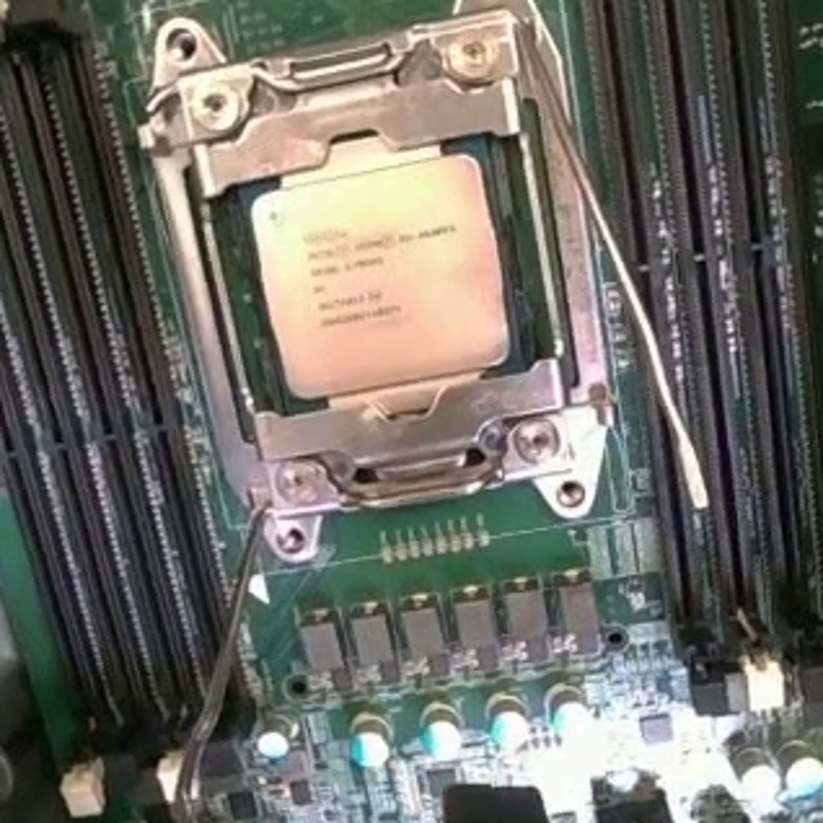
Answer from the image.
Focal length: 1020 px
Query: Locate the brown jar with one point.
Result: not in frame
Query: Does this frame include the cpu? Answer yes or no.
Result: yes
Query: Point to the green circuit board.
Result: (x=446, y=583)
